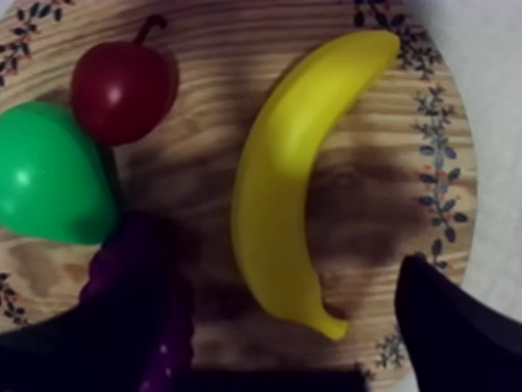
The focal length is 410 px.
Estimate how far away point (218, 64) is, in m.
0.184
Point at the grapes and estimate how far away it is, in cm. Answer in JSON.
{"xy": [175, 325], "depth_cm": 18.3}
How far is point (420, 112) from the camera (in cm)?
18.3
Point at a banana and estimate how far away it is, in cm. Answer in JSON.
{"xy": [283, 188], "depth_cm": 16.1}
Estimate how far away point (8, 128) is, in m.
0.135
